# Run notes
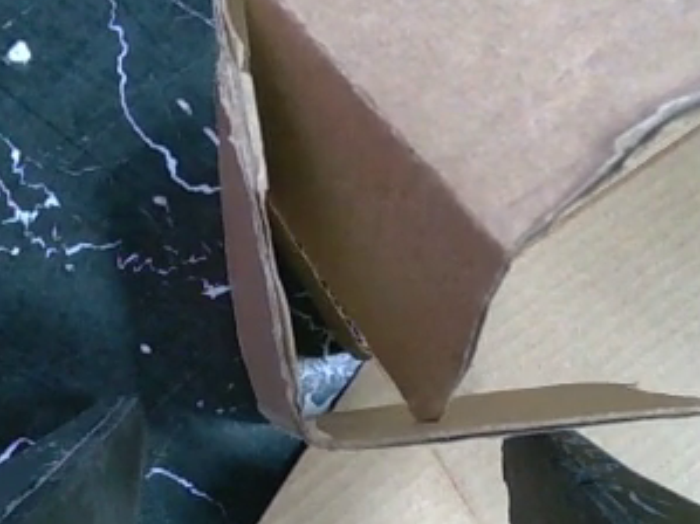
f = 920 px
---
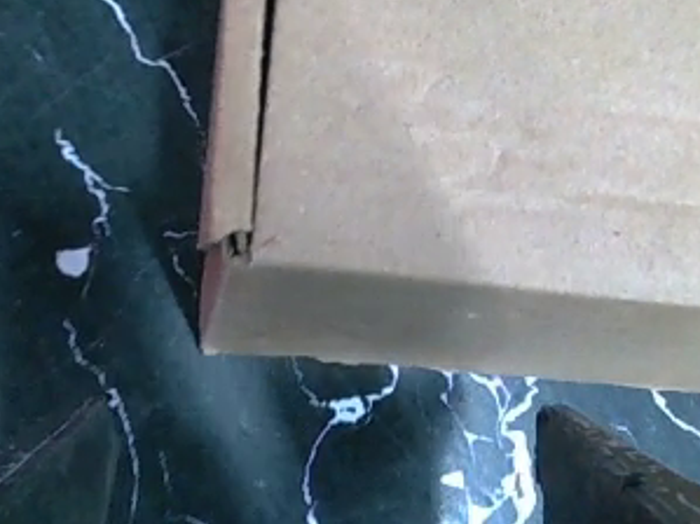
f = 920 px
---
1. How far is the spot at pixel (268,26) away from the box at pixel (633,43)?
The distance is about 51 mm.
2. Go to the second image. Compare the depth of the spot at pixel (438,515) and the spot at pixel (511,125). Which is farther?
Probably the spot at pixel (438,515).
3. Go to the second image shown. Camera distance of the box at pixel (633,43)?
Around 130 mm.
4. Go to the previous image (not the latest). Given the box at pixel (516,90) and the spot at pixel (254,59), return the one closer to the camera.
That's the box at pixel (516,90).
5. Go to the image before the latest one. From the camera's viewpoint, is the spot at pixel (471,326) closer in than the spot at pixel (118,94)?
Yes.
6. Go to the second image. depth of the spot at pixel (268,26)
Its depth is about 121 mm.
